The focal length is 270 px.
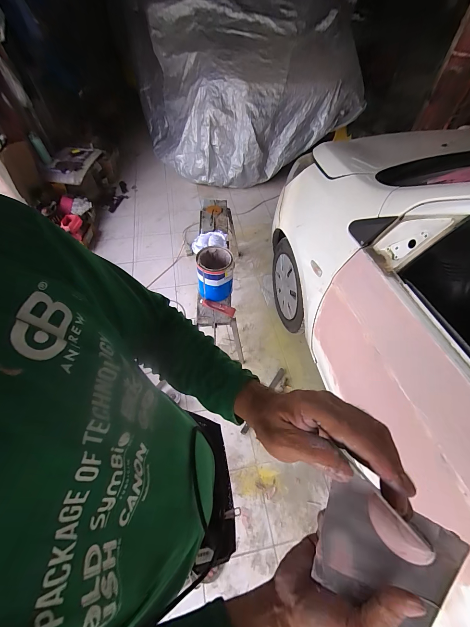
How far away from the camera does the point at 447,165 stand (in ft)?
3.140

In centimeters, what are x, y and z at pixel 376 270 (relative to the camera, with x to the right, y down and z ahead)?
(42.7, -13.0, 81.9)

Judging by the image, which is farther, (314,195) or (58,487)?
(314,195)

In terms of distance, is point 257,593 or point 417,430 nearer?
point 257,593

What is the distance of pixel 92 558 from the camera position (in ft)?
0.692

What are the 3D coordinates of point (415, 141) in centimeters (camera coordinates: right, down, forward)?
(89.6, -85.3, 134.8)

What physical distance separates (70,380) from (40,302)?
0.212 feet

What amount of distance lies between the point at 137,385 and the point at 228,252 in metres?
1.045

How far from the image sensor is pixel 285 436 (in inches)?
9.33

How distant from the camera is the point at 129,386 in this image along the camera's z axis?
0.893 feet

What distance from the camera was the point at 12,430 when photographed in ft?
0.558

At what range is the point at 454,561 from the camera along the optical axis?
0.867ft

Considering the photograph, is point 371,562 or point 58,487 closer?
point 58,487

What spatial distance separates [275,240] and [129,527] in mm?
1749

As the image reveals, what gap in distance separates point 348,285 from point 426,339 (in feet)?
1.099

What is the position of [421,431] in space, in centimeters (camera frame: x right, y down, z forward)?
(44.3, 27.9, 64.4)

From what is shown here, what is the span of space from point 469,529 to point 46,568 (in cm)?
76.8

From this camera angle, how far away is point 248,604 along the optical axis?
282mm

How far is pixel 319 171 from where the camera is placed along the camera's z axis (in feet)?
4.005

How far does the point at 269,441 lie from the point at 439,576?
0.212 meters

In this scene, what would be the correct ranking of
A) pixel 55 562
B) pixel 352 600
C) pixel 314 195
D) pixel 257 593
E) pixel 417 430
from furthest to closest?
pixel 314 195
pixel 417 430
pixel 257 593
pixel 352 600
pixel 55 562

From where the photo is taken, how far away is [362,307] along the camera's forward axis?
0.886 m

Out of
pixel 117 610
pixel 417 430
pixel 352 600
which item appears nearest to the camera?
pixel 117 610
